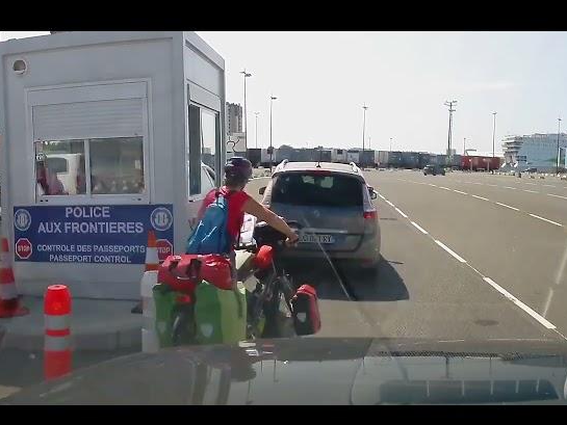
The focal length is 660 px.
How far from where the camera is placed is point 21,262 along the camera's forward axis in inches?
287

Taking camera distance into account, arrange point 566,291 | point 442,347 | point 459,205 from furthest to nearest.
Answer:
point 459,205, point 566,291, point 442,347

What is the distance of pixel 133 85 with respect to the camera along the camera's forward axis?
22.3ft

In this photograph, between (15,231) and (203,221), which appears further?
(15,231)

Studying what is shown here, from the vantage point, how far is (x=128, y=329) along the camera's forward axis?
6254 millimetres

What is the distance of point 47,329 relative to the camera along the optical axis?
15.9 ft

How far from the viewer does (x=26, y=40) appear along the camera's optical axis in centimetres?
694

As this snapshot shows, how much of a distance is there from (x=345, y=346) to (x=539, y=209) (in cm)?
2137

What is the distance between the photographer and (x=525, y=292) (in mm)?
8793

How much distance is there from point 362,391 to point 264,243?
3.10m

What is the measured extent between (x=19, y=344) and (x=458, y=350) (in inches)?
172

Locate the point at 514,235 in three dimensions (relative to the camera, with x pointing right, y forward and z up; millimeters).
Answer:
(5378, 15392, -533)

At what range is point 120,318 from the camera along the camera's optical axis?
651cm

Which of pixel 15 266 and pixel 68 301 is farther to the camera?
pixel 15 266

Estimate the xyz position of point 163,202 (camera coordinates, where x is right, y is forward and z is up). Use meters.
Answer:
(-1.24, 6.84, 0.11)

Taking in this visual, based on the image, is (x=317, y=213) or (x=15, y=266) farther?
(x=317, y=213)

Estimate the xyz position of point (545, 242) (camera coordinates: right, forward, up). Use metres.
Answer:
(5.58, 14.06, -0.64)

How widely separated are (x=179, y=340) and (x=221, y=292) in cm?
43

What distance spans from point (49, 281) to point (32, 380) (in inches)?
84.3

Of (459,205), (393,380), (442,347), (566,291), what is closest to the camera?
(393,380)

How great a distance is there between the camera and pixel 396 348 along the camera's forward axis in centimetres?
359

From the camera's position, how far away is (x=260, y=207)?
496cm

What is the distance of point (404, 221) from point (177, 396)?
16.6m
